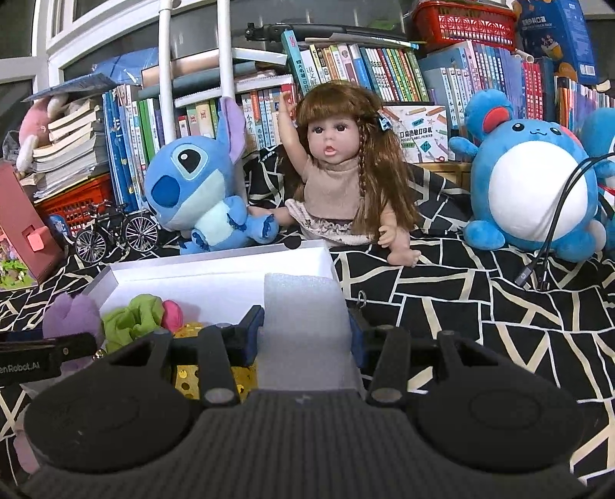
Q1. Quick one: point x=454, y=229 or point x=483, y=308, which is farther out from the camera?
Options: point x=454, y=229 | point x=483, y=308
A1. point x=454, y=229

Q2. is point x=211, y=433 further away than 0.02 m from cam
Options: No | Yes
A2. Yes

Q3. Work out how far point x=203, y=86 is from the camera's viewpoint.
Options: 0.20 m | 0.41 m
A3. 0.41 m

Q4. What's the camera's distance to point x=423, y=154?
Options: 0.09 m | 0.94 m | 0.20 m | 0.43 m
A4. 0.43 m

